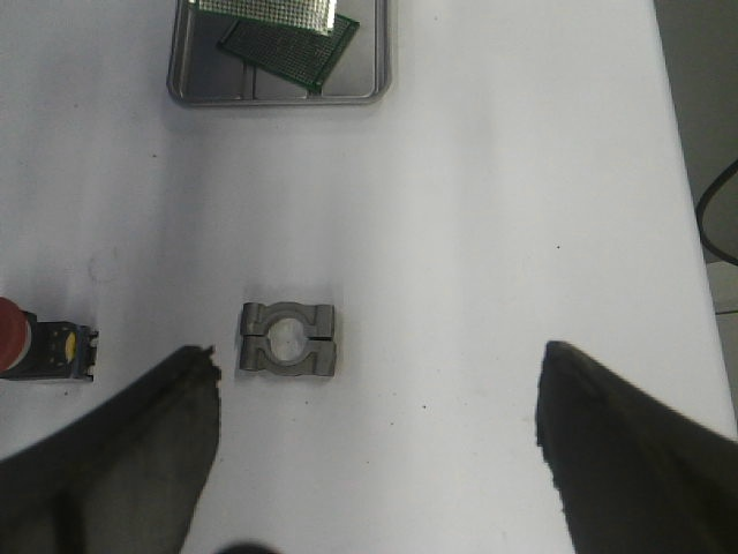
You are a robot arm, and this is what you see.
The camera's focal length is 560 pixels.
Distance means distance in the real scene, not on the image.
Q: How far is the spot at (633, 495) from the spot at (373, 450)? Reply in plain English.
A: ~9.2 in
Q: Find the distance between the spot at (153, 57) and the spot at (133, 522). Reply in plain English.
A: It comes to 14.4 in.
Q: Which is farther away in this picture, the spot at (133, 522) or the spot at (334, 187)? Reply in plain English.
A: The spot at (334, 187) is the farther one.
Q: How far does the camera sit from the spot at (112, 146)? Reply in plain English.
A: It's 14.4 in away.
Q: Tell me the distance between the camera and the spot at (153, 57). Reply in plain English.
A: Approximately 15.2 in.
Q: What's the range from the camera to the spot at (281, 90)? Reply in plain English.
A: It's 14.6 in away.
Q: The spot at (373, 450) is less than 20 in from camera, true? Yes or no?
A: Yes
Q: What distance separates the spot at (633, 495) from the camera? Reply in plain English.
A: Roughly 3.3 in.
